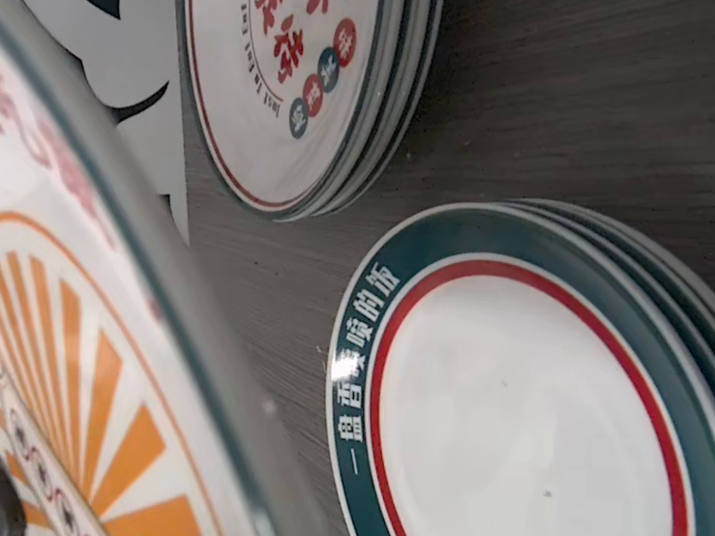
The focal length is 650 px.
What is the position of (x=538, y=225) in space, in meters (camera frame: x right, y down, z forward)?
(0.051, -0.010, 0.208)

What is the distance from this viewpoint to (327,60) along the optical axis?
321 mm

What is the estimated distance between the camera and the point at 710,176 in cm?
21.9

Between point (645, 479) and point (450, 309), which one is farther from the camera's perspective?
point (450, 309)

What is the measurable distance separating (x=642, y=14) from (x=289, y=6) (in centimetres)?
17.2

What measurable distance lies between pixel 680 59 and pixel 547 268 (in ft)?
0.23

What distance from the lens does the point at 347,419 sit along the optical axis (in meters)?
0.31

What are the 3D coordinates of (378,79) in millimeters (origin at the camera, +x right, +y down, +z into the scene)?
(5, -70, 278)

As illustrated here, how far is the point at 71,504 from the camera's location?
12.0 centimetres

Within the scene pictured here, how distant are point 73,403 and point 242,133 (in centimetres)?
28.9

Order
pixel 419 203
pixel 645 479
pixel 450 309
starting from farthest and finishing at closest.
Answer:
pixel 419 203 > pixel 450 309 > pixel 645 479

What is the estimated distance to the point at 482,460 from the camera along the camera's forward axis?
0.844ft

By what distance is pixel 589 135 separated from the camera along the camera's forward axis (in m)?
0.25

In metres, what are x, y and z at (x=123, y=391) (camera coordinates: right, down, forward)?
(-0.036, 0.017, 0.092)

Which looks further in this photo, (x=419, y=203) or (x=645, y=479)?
(x=419, y=203)

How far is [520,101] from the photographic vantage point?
0.900 feet

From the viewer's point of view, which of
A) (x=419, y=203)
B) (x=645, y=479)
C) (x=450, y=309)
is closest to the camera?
(x=645, y=479)

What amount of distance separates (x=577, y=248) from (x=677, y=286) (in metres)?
0.03

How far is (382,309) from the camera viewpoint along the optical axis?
0.928 ft

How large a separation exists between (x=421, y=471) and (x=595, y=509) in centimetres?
8.5

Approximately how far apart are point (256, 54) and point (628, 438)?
0.27 m

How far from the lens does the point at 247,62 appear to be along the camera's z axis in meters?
0.38
